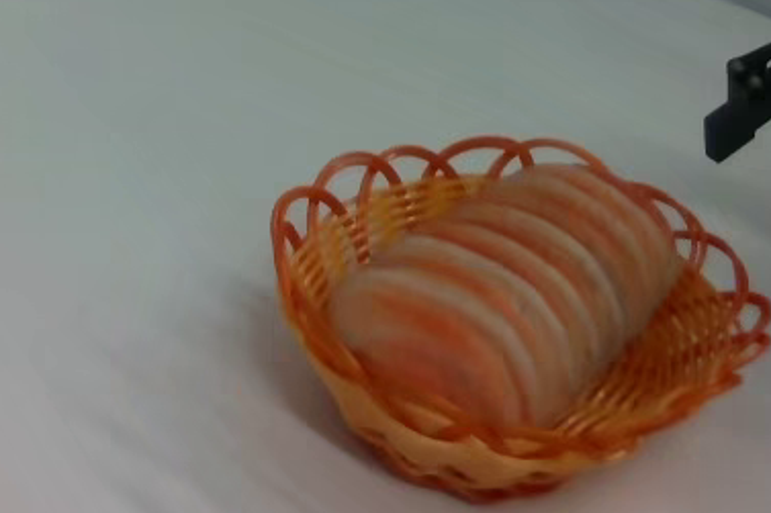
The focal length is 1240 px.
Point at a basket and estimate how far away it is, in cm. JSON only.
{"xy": [706, 330], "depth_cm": 37.4}
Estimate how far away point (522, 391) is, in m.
0.32
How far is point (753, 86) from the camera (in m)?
0.44
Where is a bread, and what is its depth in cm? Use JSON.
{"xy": [493, 313], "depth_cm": 32.0}
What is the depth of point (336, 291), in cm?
34.2
